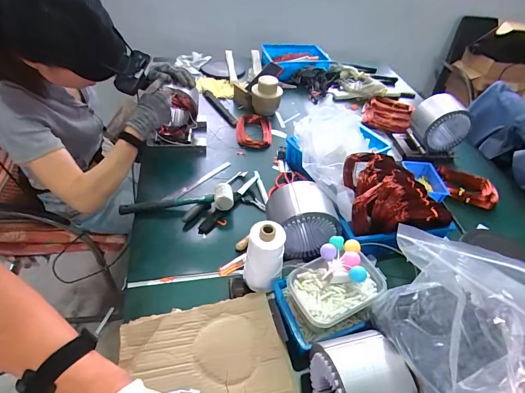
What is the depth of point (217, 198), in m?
0.794
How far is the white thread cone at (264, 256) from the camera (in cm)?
65.0
